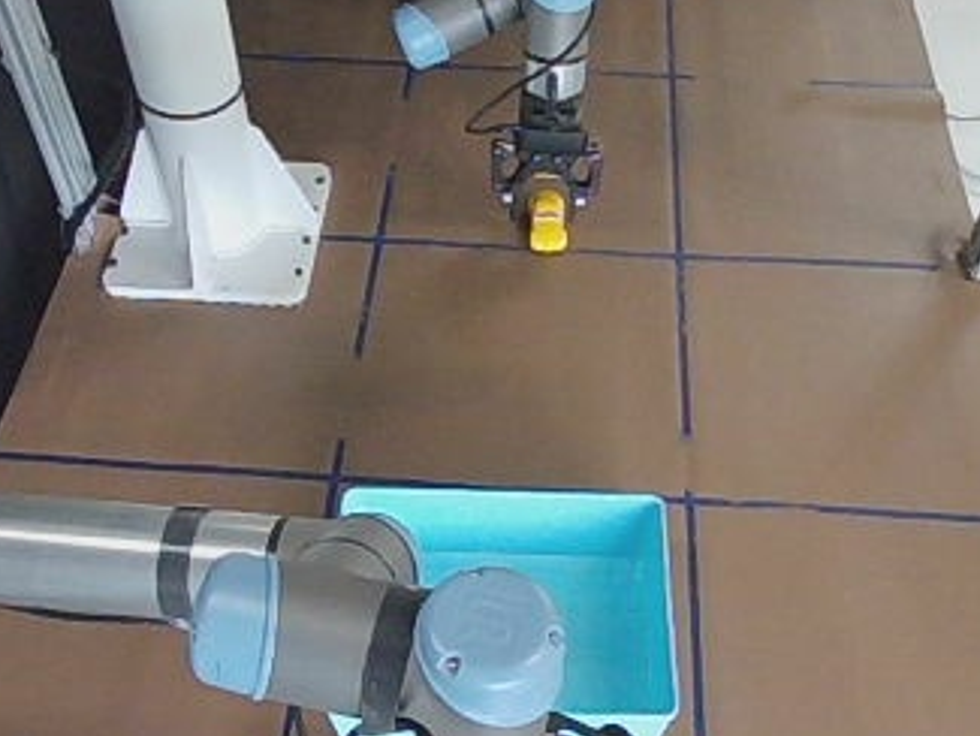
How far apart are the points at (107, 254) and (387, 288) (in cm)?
37.1
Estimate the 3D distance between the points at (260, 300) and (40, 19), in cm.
39.1
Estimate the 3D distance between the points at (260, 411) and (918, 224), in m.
0.913
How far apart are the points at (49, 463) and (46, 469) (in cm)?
0.8
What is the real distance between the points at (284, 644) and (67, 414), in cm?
85.5
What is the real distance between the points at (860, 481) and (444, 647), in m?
0.849
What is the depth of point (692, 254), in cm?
146.7
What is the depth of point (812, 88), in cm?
167.8
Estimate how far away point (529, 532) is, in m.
1.176
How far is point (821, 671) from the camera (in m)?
1.119
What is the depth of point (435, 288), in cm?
143.3
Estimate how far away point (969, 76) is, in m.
1.879
